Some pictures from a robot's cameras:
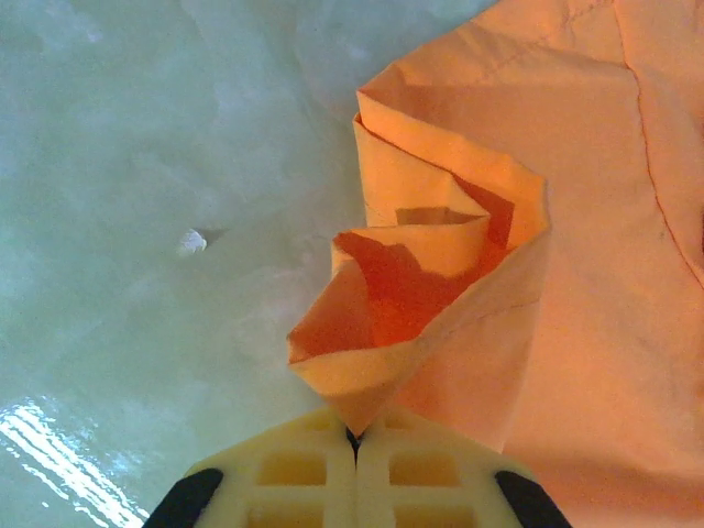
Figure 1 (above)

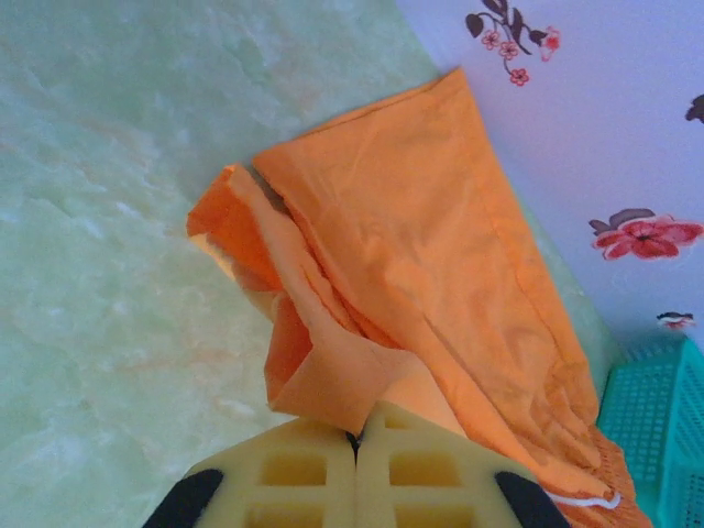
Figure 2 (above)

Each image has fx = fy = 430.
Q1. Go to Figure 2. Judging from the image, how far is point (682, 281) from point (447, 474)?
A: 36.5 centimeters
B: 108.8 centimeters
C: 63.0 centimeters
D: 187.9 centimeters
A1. C

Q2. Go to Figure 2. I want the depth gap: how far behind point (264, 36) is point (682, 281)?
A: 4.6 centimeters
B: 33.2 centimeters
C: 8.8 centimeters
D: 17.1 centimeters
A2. D

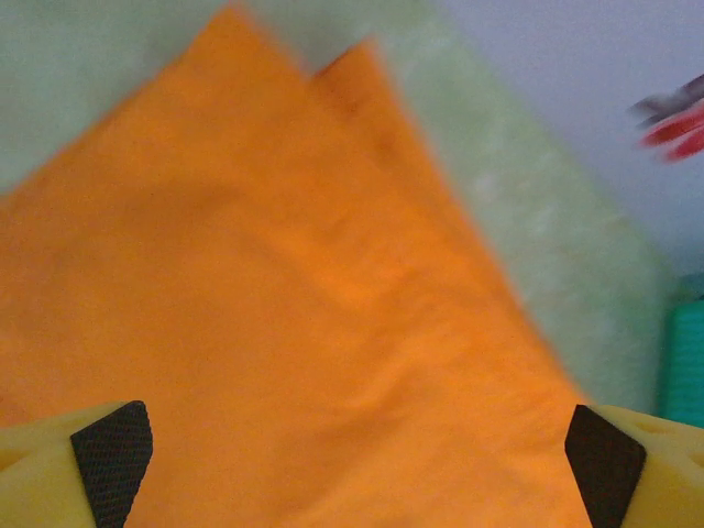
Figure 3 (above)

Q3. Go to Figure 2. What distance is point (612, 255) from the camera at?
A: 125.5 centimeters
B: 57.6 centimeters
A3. B

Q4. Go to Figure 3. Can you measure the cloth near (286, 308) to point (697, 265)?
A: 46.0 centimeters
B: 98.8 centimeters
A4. A

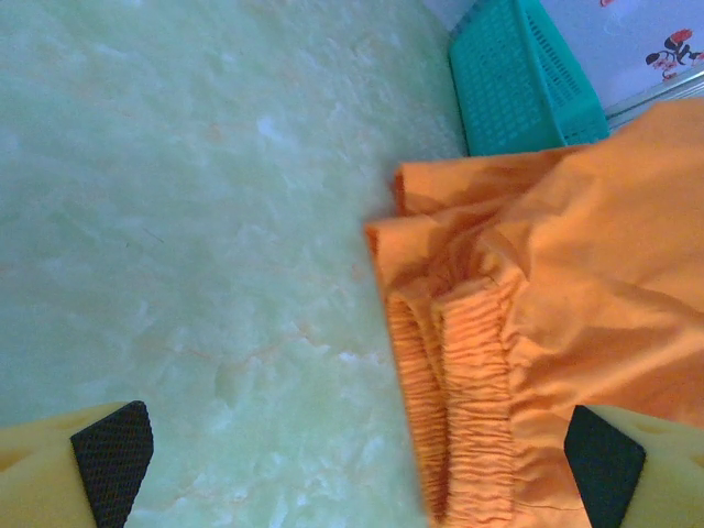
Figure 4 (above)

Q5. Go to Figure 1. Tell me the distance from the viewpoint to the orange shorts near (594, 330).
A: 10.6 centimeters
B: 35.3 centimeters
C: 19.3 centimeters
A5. C

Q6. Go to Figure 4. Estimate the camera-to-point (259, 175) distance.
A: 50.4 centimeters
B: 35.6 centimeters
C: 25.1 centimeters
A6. C

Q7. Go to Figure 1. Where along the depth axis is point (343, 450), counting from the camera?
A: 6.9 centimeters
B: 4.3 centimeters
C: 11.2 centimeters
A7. A

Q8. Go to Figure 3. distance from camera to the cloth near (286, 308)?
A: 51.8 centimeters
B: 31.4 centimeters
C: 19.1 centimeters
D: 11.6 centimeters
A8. C

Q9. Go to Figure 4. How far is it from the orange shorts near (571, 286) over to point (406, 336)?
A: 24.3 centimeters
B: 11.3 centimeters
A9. B

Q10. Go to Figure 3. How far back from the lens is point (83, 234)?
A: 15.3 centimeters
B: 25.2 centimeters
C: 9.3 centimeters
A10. A

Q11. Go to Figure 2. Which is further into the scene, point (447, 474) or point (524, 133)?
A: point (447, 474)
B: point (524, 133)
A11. B

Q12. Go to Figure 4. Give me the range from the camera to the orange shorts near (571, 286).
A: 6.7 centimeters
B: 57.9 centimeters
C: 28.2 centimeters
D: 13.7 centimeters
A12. C

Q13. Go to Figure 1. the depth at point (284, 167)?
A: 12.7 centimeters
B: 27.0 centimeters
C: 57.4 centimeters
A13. A

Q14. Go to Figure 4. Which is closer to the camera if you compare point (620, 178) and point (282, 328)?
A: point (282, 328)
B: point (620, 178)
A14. A

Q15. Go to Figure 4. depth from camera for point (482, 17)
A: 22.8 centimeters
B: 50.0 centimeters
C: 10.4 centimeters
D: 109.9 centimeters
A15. B

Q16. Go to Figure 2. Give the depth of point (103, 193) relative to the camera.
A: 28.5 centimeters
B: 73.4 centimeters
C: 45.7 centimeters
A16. A

